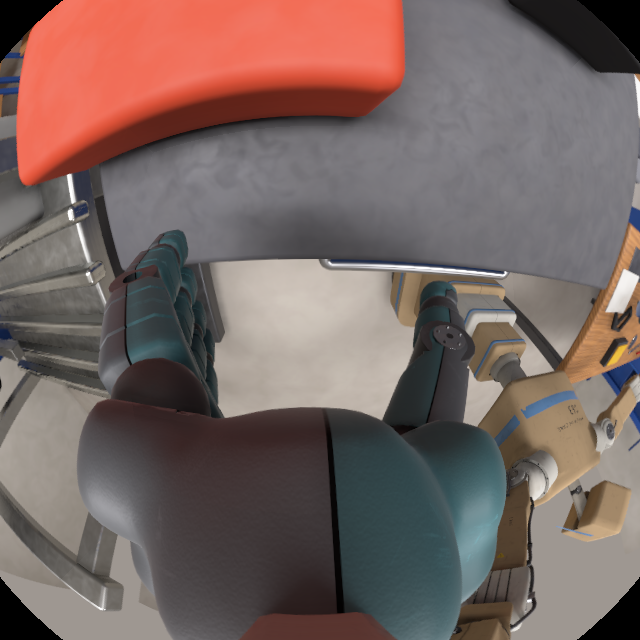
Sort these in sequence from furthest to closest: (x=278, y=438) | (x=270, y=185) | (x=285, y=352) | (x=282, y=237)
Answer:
1. (x=285, y=352)
2. (x=282, y=237)
3. (x=270, y=185)
4. (x=278, y=438)

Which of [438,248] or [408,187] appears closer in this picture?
[408,187]

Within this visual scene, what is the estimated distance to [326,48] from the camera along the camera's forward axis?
7.5 centimetres

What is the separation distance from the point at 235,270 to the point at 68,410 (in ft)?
12.554

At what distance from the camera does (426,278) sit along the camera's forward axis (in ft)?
3.601

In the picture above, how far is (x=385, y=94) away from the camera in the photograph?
0.104 m

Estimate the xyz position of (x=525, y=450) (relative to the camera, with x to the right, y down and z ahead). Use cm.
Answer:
(51.0, 32.4, 40.2)

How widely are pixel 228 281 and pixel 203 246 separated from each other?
1190 mm

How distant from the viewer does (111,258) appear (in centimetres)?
110.6

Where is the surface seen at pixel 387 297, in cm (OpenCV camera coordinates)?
(40.9, -13.6, 145.7)

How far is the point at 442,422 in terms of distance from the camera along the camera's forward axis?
2.10 inches

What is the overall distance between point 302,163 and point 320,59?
13.7cm

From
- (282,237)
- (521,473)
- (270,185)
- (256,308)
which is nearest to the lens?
(270,185)

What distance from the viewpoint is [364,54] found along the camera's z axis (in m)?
0.077

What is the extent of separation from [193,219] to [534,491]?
814 mm

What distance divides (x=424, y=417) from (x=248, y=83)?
0.187m

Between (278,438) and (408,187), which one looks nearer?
(278,438)

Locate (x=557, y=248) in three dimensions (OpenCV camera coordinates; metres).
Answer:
(0.379, -0.114, 0.253)

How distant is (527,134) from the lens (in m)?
0.166

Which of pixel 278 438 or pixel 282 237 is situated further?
pixel 282 237

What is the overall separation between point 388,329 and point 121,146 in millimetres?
1613

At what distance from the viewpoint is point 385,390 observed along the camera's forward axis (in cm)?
198.5

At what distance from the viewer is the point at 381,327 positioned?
5.216 feet
